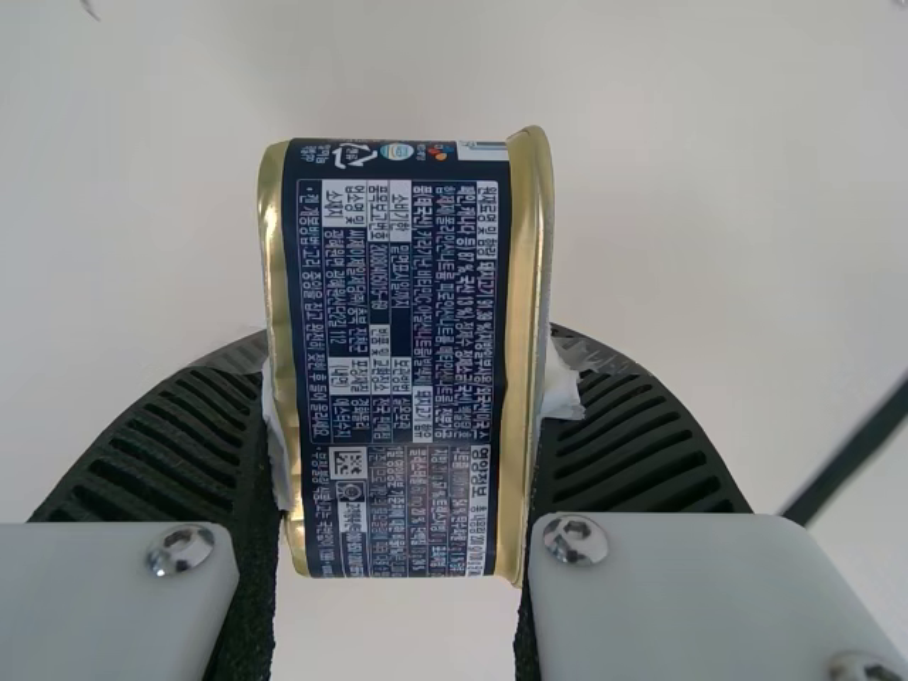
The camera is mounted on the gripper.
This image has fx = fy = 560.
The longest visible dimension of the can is 7.7cm.
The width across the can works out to 4.4cm.
